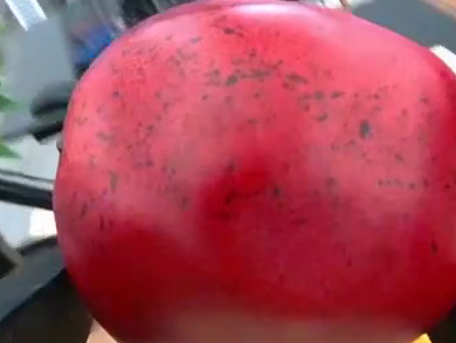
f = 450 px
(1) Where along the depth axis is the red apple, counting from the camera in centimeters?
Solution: 6.4
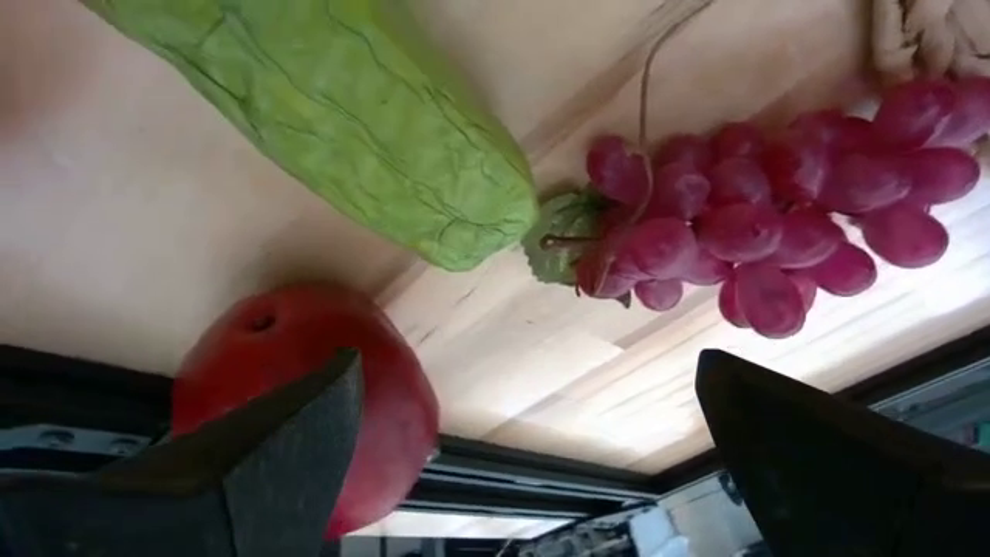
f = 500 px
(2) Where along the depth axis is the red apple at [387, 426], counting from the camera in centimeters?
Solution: 14.7
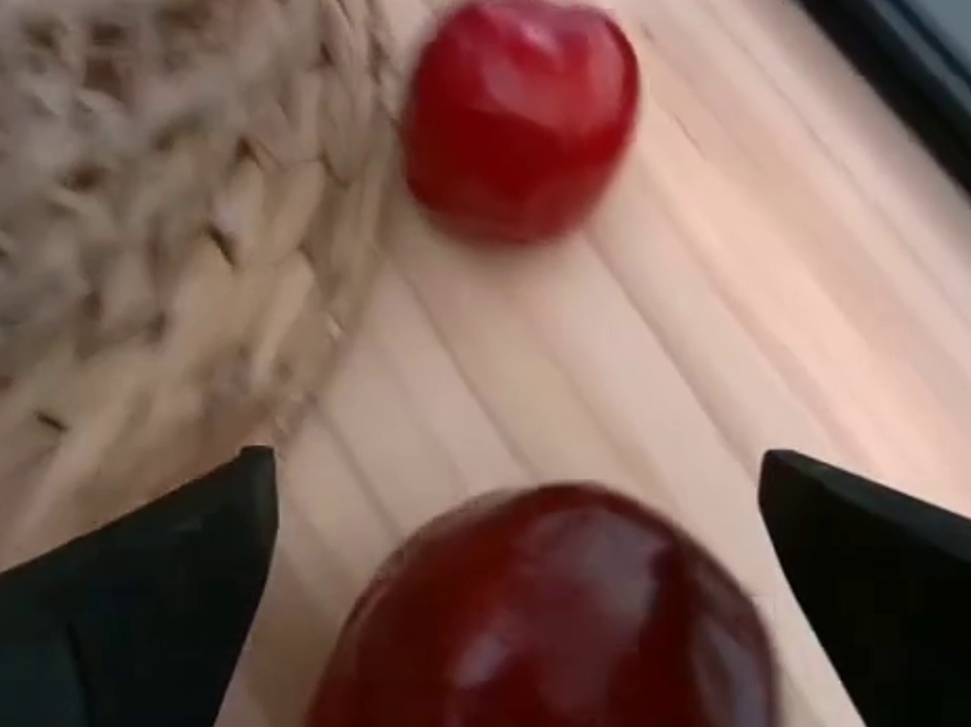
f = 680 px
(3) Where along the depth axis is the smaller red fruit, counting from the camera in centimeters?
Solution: 15.8
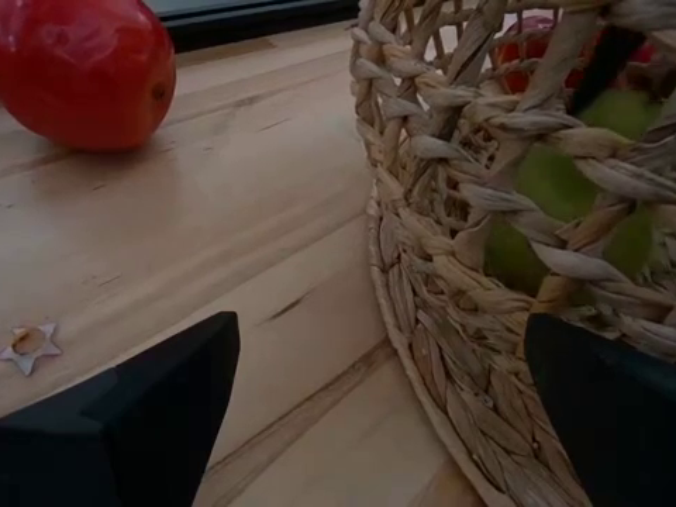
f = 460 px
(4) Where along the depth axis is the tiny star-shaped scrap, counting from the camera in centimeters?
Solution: 17.7
